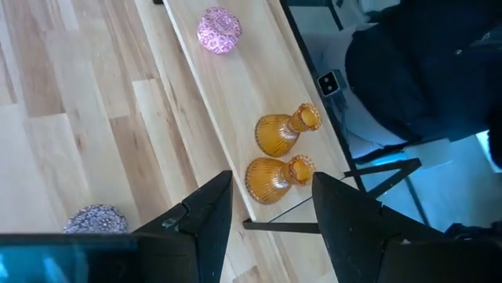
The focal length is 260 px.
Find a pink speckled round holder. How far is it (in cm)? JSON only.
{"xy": [220, 30], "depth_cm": 36.9}
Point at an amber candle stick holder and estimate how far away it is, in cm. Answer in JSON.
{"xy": [279, 128], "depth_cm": 37.5}
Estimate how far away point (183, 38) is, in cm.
38.4
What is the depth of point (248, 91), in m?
0.41
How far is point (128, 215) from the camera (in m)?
0.33
